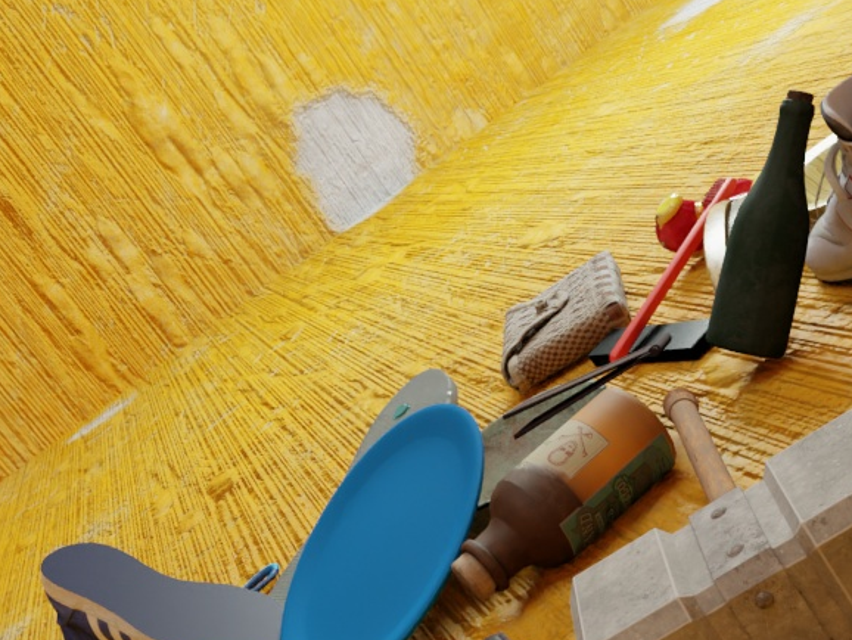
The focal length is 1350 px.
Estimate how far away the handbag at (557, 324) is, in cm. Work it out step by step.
Opposite edges: (500, 366), (623, 281)
Actual span parallel to the image plane: about 13.6 cm
Span in the image = sqrt((623 - 500)^2 + (366 - 281)^2) = 150 px
Distance from the camera = focal length * actual span / span in the image = 1350 * 13.6 / 150 = 122.4 cm
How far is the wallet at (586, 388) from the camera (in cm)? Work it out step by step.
Opposite edges: (513, 433), (671, 341)
Actual span parallel to the image plane: about 12.4 cm
Span in the image = sqrt((671 - 513)^2 + (433 - 341)^2) = 183 px
Distance from the camera = focal length * actual span / span in the image = 1350 * 12.4 / 183 = 91.5 cm
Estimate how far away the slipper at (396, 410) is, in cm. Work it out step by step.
Opposite edges: (453, 380), (268, 592)
Actual span parallel to the image plane: about 23.0 cm
Span in the image = sqrt((453 - 268)^2 + (592 - 380)^2) = 281 px
Distance from the camera = focal length * actual span / span in the image = 1350 * 23.0 / 281 = 110.5 cm
